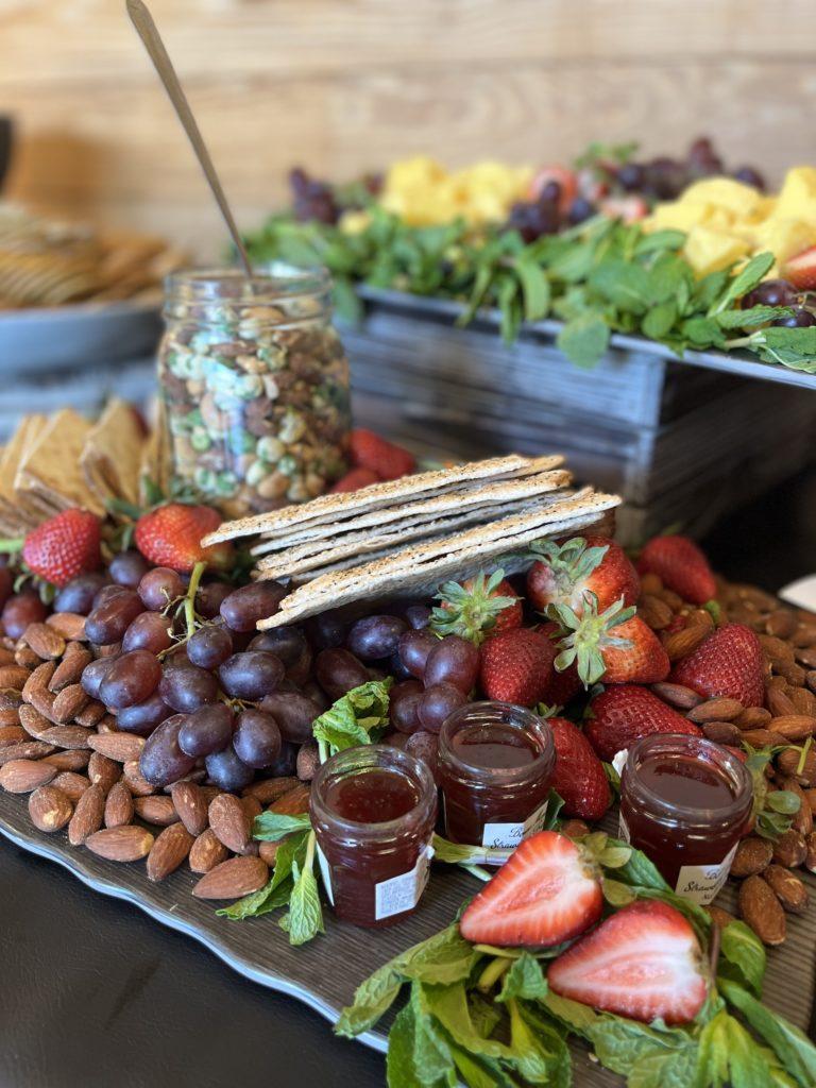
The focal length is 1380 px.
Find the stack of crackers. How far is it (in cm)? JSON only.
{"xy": [415, 530], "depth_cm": 49.9}
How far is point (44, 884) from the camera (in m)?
0.454
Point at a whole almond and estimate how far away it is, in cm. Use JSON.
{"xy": [233, 879], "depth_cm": 43.8}
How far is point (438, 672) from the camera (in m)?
0.472
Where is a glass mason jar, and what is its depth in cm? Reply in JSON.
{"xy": [253, 388], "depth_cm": 56.2}
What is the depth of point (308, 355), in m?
0.582
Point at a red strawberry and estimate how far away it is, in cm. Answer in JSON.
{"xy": [636, 965], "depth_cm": 39.5}
